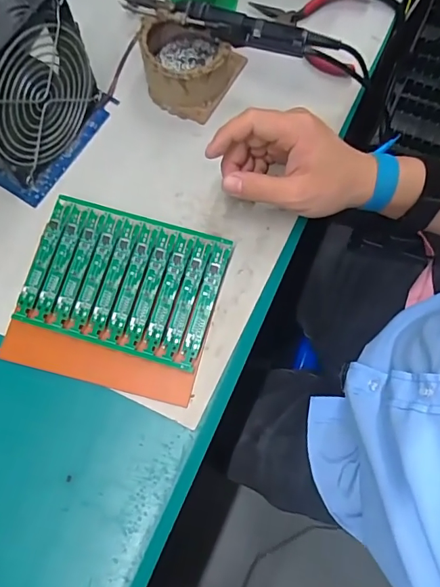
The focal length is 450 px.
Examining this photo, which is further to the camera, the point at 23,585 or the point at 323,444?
the point at 323,444

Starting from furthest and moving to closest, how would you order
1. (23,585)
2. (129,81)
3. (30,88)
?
(129,81)
(30,88)
(23,585)

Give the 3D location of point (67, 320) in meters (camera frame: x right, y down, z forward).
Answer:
(-0.133, 0.026, 0.387)

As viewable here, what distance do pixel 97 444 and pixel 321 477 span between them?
28.7 centimetres

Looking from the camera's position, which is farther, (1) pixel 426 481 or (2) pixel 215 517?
(2) pixel 215 517

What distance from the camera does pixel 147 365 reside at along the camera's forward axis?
37.5cm

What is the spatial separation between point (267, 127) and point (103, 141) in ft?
0.591

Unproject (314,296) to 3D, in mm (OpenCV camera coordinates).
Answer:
(132, 8, 638)

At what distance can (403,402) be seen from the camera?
37.6cm

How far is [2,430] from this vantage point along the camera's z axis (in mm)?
369

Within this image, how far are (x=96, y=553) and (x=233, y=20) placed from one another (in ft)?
1.524

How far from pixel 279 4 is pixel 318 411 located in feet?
1.453

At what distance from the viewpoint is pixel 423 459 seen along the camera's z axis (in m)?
0.321

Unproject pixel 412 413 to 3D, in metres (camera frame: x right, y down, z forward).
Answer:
(0.157, 0.099, 0.362)

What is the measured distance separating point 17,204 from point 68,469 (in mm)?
251

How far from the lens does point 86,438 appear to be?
369 mm

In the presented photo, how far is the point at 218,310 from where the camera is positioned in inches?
15.57

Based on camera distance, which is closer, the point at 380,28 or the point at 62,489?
the point at 62,489

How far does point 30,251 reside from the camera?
0.423 meters

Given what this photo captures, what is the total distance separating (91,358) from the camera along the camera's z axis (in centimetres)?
38.0

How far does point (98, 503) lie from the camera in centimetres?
34.9

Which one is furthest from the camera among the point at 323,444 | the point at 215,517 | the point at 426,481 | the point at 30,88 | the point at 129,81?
the point at 215,517

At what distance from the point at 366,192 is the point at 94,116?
0.886ft
